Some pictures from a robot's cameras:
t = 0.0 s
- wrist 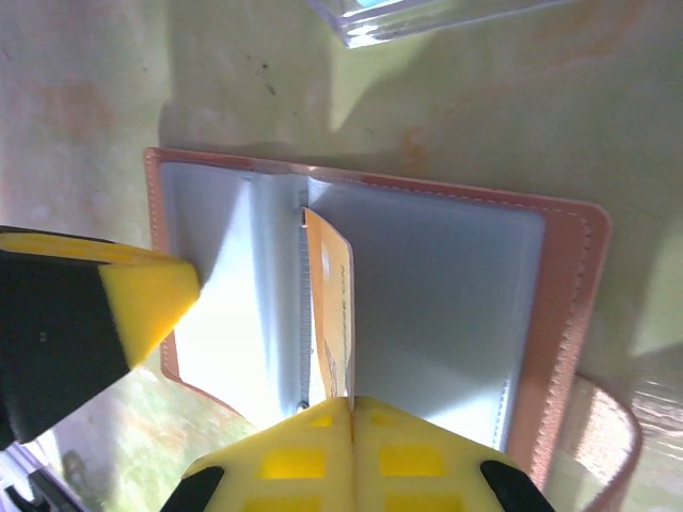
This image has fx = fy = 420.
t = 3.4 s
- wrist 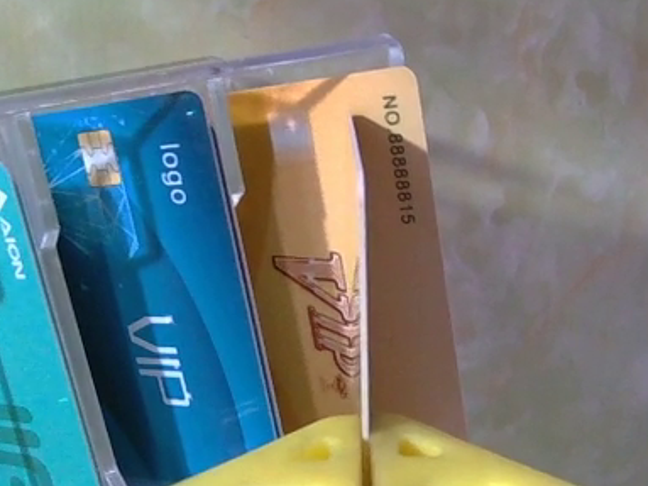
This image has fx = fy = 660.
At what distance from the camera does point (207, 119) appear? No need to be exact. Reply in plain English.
The camera is 117 millimeters from point (207, 119).

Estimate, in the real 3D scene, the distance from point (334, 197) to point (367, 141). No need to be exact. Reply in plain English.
Straight line: 13 millimeters.

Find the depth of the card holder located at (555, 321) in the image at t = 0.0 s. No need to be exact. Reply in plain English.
I'd estimate 96 millimeters.

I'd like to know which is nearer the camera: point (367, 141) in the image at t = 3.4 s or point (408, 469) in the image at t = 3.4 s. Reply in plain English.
The closer one is point (408, 469) in the image at t = 3.4 s.

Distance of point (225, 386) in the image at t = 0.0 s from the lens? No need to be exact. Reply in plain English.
Close to 174 millimeters.

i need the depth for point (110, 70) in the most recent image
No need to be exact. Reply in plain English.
163 millimeters from the camera.

